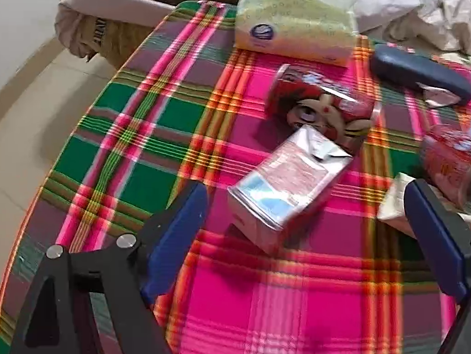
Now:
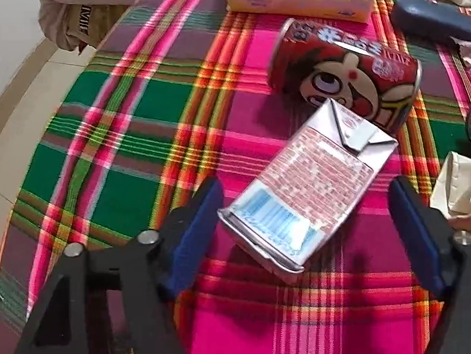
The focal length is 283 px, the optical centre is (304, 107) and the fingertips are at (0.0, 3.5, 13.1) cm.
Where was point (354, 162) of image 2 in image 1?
[318, 166]
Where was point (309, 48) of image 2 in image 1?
[295, 88]
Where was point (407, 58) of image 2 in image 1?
[367, 100]
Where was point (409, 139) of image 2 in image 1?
[370, 161]
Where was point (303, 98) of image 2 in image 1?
[288, 124]
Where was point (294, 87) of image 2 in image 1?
[283, 115]
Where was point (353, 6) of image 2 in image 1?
[336, 53]
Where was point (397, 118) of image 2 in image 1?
[355, 143]
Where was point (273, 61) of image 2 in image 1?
[268, 94]
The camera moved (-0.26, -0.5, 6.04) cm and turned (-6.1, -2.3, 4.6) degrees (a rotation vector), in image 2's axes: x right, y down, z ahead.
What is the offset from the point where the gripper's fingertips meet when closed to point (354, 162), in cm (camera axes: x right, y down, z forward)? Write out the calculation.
In image 1: (318, 166)
Lens distortion: small
Corrected for the turn = (318, 166) rotated by (6.1, 2.3, -4.6) degrees = (333, 134)
Parallax in y = 134 − 162 = -28 px
Pixels from centre = 134 − 107 = 27 px
Depth = (focal length × move down − pixels from centre × move ahead) / parallax = (283 × (-0.5) − 27 × 6.04) / (-28) = (-141.5 − 163.08) / (-28) = -304.58 / (-28) = 10.9 cm
Right of the camera = (x − centre x) × depth / focal length = (354 − 304) × 10.9 / 283 = 1.9 cm
Down from the camera = (y − centre y) × depth / focal length = (162 − 107) × 10.9 / 283 = 2.1 cm
From the fingertips = (right, down, depth) − fingertips = (1.9, 2.1, 10.9) − (0.0, 3.5, 13.1) = (1.9, -1.4, -2.2) cm
If I closed now, would that point be between the fingertips? no
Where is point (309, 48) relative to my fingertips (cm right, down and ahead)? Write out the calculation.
In image 1: (295, 88)
Lens distortion: small
Corrected for the turn = (295, 88) rotated by (6.1, 2.3, -4.6) degrees = (304, 58)
Parallax in y = 58 − 48 = 10 px
Pixels from centre = 58 − 107 = -49 px
Depth = (focal length × move down − pixels from centre × move ahead) / parallax = (283 × (-0.5) − (-49) × 6.04) / 10 = (-141.5 − (-295.96)) / 10 = 154.46 / 10 = 15.4 cm
Right of the camera = (x − centre x) × depth / focal length = (309 − 304) × 15.4 / 283 = 0.3 cm
Down from the camera = (y − centre y) × depth / focal length = (48 − 107) × 15.4 / 283 = -3.2 cm
From the fingertips = (right, down, depth) − fingertips = (0.3, -3.2, 15.4) − (0.0, 3.5, 13.1) = (0.3, -6.7, 2.3) cm
If I closed now, would that point be between the fingertips? no
